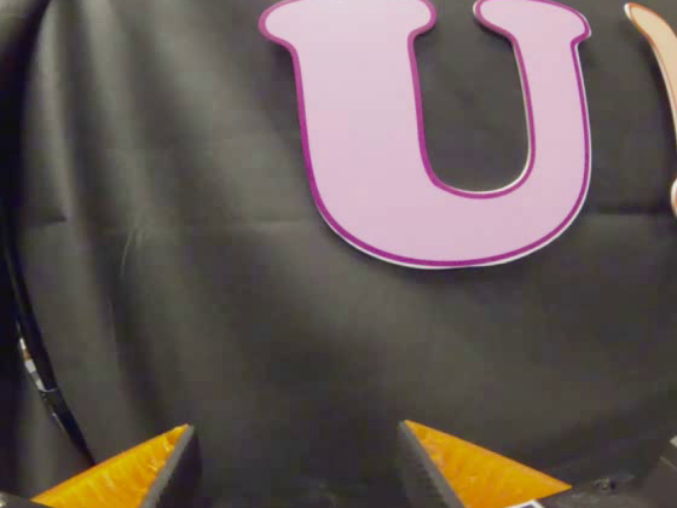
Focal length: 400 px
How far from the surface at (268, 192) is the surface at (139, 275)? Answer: ~5.7 in
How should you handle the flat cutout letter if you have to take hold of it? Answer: Grip it gently by its edge so that it doesn't bend or tear.
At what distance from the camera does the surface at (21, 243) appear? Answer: ~10.9 in
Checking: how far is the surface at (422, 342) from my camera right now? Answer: ~13.9 in
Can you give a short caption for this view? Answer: A robot gripper in front of dark fabric decorated with cutout shapes.
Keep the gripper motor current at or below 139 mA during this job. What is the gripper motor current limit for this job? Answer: 139 mA
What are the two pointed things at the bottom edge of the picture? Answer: They look like your own gripper's fingers, with orange and dark surfaces.
